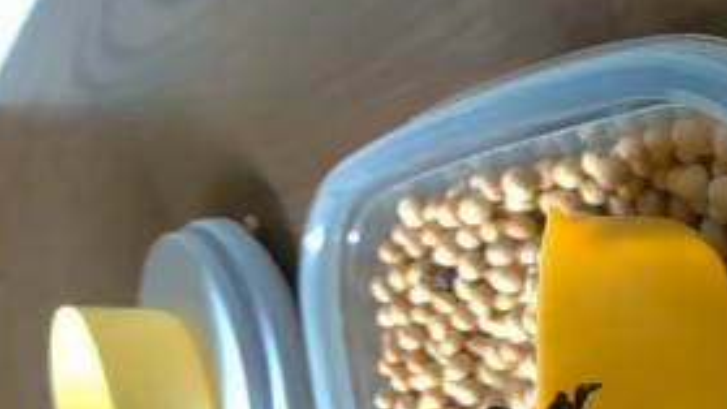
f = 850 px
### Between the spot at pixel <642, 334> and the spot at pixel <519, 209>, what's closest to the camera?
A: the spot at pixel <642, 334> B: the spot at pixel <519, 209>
A

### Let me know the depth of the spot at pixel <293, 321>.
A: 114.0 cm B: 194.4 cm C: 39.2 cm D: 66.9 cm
C

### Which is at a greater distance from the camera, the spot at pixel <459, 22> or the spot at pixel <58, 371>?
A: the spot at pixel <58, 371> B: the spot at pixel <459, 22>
A

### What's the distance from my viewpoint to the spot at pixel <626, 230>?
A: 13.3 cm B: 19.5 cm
A

